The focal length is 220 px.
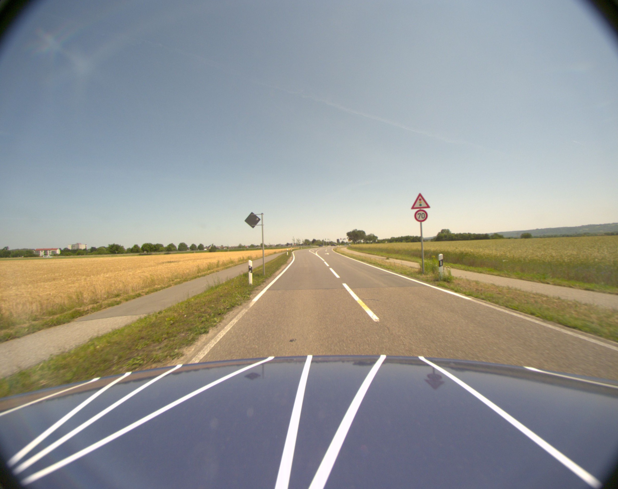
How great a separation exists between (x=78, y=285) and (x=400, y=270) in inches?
663

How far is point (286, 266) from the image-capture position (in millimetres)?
17182

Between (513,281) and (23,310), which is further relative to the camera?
(513,281)

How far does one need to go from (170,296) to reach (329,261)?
13.4 m

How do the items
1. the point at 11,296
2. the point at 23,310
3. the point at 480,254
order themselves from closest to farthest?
the point at 23,310
the point at 11,296
the point at 480,254

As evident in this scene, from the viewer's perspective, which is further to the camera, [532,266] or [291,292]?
[532,266]

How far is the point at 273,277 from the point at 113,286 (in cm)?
782

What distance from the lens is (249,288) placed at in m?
8.32

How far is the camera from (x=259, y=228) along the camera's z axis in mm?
10863

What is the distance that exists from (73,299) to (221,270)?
12.6 meters

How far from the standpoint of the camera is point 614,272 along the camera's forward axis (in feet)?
27.8

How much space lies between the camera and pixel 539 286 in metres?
9.34

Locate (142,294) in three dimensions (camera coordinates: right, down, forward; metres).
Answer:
(-8.33, 2.37, 10.77)

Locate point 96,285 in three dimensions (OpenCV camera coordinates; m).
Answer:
(-10.33, 1.86, 10.49)

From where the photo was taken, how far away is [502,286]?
9342mm

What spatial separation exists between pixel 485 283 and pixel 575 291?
2.63 meters

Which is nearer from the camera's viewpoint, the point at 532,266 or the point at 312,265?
the point at 532,266

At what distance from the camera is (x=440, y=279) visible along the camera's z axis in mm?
8243

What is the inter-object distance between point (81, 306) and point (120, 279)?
4.38 meters

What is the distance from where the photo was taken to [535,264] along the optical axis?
11.7 metres

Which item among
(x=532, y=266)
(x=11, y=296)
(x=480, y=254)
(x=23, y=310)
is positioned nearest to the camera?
(x=23, y=310)

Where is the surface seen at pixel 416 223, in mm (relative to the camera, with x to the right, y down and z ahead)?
(4895, -1073, 10007)

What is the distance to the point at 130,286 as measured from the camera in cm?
1123
